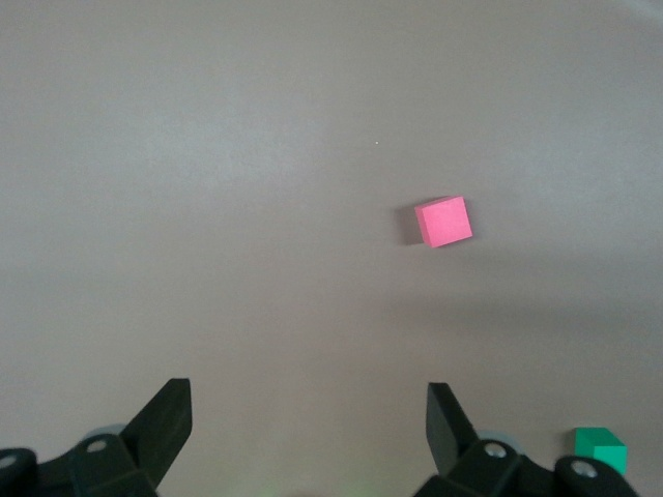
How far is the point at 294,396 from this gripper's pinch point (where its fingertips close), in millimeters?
543

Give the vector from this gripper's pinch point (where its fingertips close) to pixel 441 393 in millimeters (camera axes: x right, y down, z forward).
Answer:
(47, -13, -26)

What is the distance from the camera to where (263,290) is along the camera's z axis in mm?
648

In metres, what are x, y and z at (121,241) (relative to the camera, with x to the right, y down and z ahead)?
(-0.343, -0.018, 0.643)

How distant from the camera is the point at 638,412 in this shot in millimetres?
658

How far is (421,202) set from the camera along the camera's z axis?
61.9 centimetres

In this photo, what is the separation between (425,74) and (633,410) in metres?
0.641

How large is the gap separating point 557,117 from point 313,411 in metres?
0.603

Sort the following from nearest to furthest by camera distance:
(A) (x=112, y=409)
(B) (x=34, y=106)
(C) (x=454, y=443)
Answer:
(C) (x=454, y=443) → (B) (x=34, y=106) → (A) (x=112, y=409)

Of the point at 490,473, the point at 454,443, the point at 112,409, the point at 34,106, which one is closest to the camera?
the point at 490,473

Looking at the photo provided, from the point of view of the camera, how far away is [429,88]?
1.946ft

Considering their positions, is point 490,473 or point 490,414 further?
point 490,414

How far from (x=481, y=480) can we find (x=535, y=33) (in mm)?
662

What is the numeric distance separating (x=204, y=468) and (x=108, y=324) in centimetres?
30.1

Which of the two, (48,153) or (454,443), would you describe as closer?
(454,443)

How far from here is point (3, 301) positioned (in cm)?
66.4

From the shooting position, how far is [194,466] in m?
0.699

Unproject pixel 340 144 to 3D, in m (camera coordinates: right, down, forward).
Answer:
(0.008, -0.165, 0.609)

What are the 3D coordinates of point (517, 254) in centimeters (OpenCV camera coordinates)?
(28.6, 0.2, 62.6)

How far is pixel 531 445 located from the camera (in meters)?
0.673

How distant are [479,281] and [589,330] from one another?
0.200 metres

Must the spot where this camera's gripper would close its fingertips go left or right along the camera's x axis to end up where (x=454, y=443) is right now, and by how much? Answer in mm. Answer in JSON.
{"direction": "right", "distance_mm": 45}

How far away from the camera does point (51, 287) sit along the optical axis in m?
0.658

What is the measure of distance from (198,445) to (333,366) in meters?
0.279

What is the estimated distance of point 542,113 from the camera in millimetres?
593

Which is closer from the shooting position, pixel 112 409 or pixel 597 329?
pixel 597 329

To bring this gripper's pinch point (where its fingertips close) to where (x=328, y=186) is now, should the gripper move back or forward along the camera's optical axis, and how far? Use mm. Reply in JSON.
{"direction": "forward", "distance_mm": 455}
